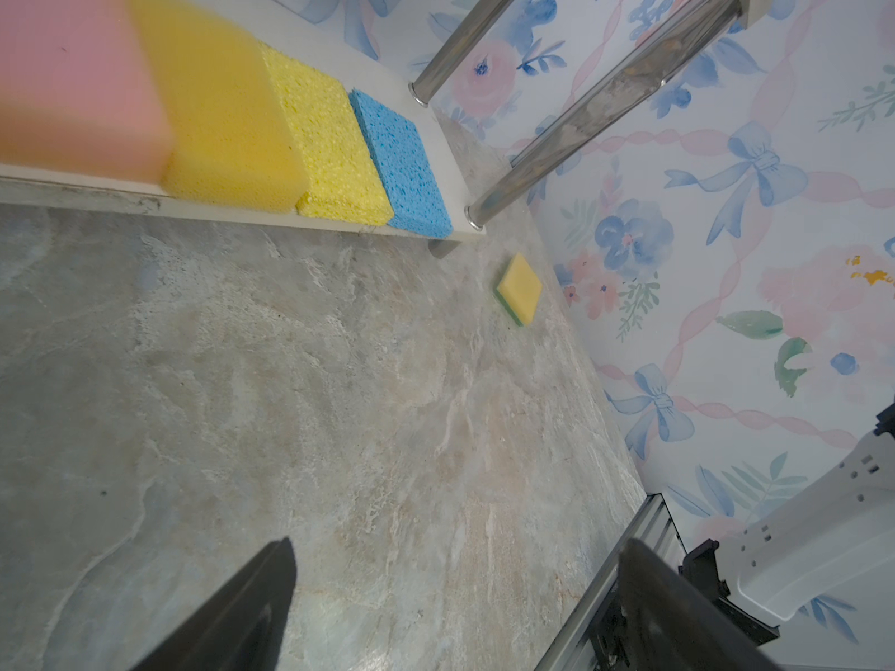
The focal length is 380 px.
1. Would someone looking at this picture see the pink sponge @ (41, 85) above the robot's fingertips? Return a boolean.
True
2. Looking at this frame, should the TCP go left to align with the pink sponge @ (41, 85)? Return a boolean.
True
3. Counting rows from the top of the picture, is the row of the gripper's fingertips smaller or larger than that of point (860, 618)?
Smaller
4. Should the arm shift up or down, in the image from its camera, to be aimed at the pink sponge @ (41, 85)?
up
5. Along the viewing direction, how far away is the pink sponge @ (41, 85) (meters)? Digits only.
0.143
